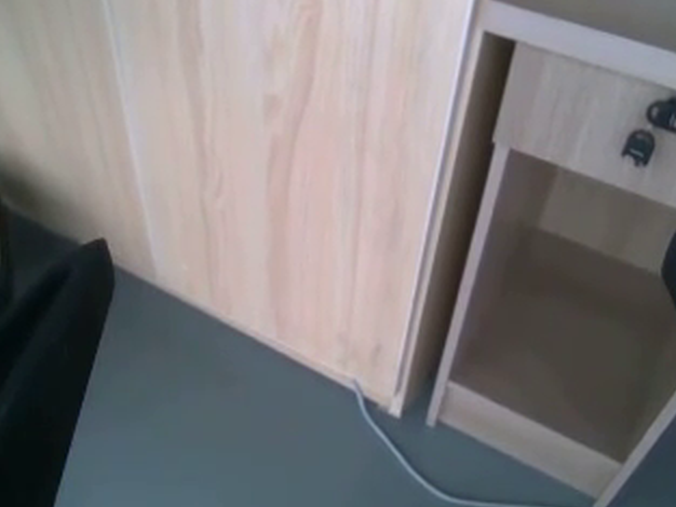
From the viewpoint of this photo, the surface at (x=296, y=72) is 75.8 cm away.
